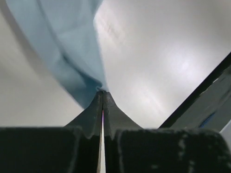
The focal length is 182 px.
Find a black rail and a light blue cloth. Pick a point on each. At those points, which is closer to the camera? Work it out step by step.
Black rail: pixel (215, 95), depth ~ 30.0 cm
Light blue cloth: pixel (65, 35), depth ~ 15.0 cm
Comparison: 15.0 < 30.0
Answer: light blue cloth
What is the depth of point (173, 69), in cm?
24.0
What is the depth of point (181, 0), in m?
0.210
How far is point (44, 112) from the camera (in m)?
0.177
